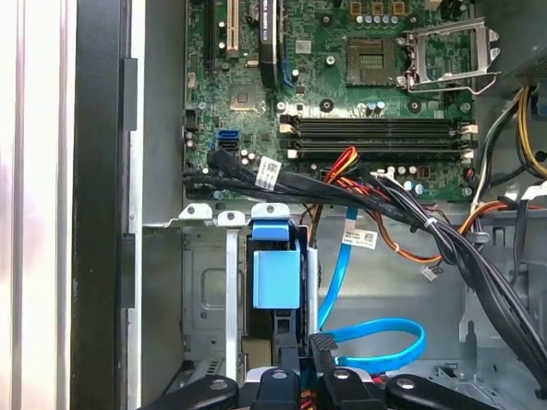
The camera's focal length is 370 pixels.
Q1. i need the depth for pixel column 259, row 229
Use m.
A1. 0.164 m, roughly.

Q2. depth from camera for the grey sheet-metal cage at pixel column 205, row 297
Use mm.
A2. 321 mm from the camera.

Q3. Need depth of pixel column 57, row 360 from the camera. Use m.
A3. 0.325 m.

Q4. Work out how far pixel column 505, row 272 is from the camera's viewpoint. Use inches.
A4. Looks like 9.7 in.

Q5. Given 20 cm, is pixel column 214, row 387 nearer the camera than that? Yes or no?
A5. yes

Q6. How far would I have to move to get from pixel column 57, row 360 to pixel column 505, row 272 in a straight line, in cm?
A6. Around 37.1 cm, point to point.

